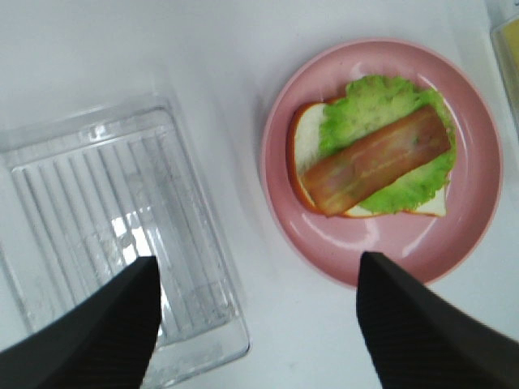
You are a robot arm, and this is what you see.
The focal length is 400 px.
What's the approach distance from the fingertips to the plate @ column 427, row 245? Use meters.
0.206
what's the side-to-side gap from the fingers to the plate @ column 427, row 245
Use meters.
0.152 to the right
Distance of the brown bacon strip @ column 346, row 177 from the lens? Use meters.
0.311
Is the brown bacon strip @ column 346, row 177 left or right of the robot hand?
right
